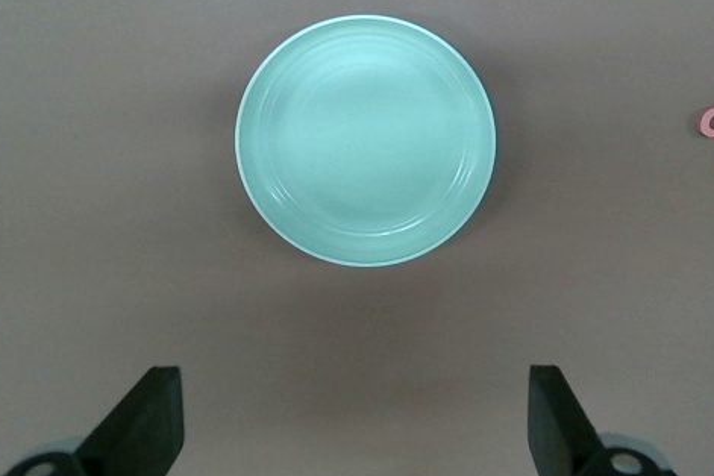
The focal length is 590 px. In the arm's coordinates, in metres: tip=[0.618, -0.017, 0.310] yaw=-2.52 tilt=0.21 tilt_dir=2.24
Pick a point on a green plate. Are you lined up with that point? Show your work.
Green plate: pixel (367, 138)
Going straight down, the gripper lands at: (375, 119)
Error right in the picture ≈ -0.007 m
Error up in the picture ≈ -0.016 m
Picture right, in the arm's axes = (cos(yaw), sin(yaw)) = (cos(-2.52), sin(-2.52)) = (-0.813, -0.582)
Picture up, in the arm's axes = (-sin(yaw), cos(yaw)) = (0.582, -0.813)
Move = error right · picture right + error up · picture up = -0.007 · (-0.813, -0.582) + (-0.016) · (0.582, -0.813) = (-0.004, 0.017) m
Target = tip + move = (0.618, -0.017) + (-0.004, 0.017) = (0.614, 0.000) m
Distance to move = √((-0.004)² + 0.017²) = 0.017 m
Lined up (within 0.02 m)? 0.017 < 0.02, so yes
